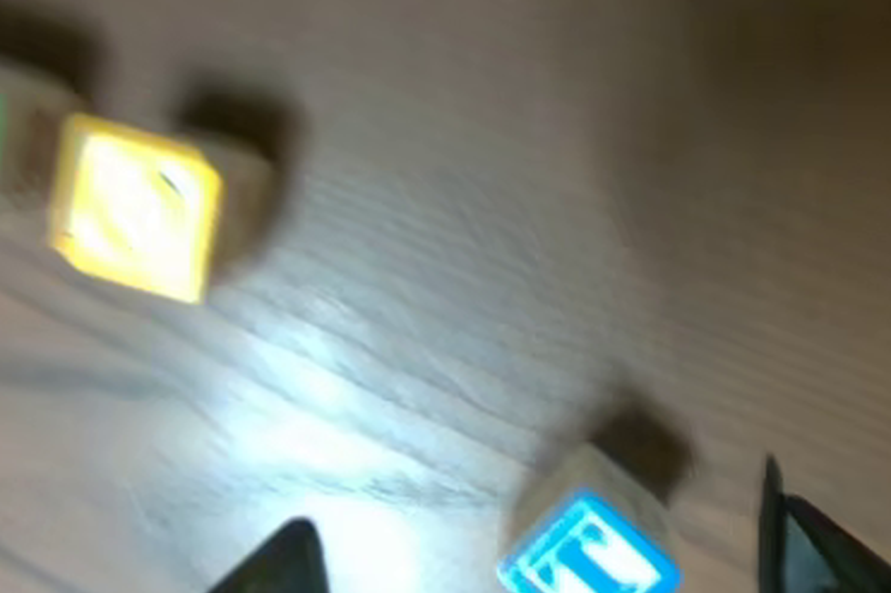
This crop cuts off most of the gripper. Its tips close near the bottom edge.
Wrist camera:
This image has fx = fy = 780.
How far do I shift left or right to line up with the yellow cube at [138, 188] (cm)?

Left 8.1 cm.

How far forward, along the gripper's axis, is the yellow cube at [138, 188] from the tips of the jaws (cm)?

8.3 cm.

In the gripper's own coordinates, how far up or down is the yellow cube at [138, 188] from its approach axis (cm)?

Up 2.4 cm.

